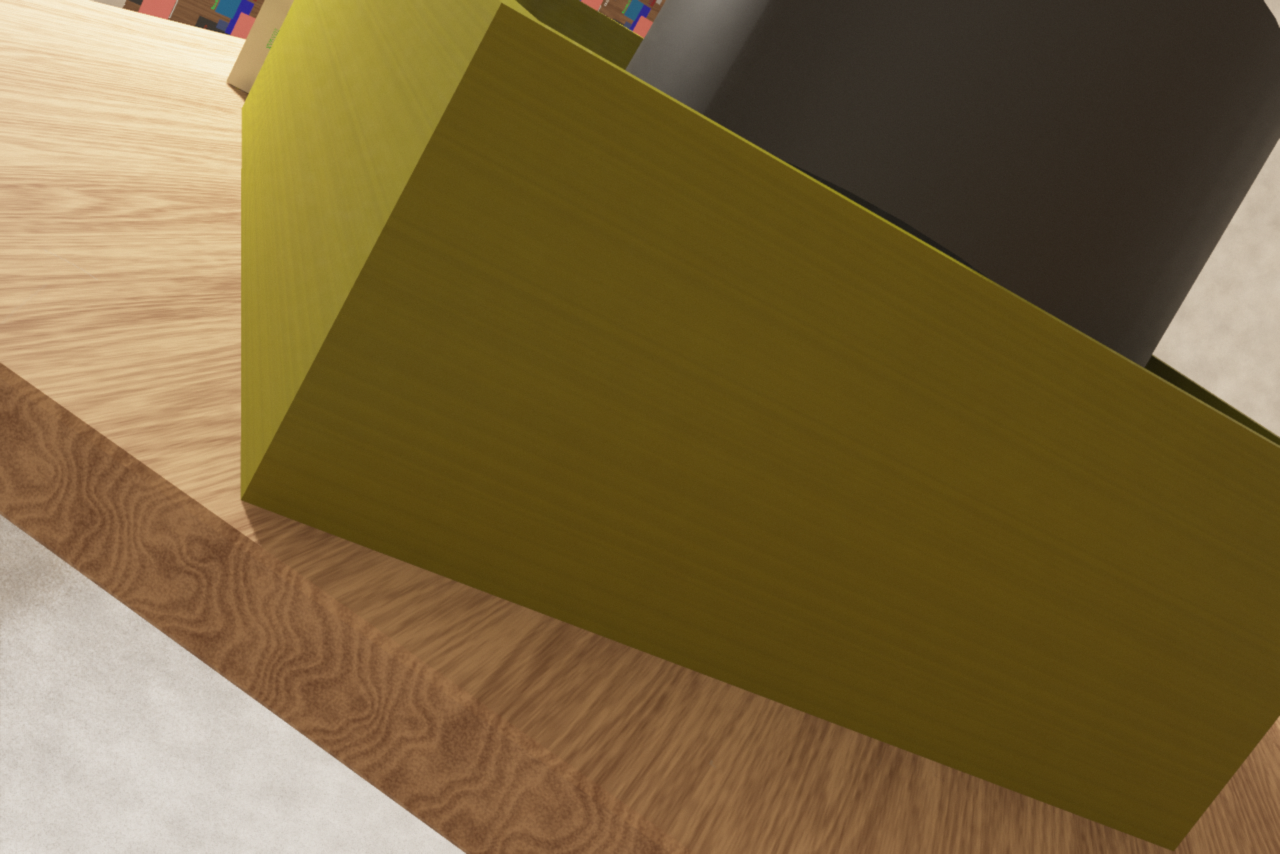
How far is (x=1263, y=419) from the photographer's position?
2.884 metres

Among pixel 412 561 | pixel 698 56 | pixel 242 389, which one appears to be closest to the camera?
pixel 412 561

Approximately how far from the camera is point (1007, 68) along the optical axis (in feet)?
1.249

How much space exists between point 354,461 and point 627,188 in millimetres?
84

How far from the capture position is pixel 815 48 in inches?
15.36

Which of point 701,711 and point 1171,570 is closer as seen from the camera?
point 701,711

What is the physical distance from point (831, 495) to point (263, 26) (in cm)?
46.0

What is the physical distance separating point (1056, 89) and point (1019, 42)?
16 mm

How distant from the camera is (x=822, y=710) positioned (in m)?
0.376

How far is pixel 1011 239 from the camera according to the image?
38.1 centimetres

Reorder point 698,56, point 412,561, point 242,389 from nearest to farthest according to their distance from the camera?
point 412,561, point 242,389, point 698,56

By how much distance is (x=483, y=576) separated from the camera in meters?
0.334

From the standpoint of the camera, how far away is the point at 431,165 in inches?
11.45

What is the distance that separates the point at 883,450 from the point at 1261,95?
17.5 cm

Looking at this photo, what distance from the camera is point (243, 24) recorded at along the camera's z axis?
10.807 feet

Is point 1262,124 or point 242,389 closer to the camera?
point 242,389

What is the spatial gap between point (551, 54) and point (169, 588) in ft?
0.451

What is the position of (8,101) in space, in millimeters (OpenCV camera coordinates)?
(-212, -110, 479)

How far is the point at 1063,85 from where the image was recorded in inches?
15.06

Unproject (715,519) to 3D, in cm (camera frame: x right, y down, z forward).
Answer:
(1.8, 2.2, 34.3)

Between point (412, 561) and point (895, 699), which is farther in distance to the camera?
point (895, 699)

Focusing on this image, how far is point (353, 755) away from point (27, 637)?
1545mm

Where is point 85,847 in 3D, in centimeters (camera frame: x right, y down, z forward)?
(-55.7, 42.2, 143.0)
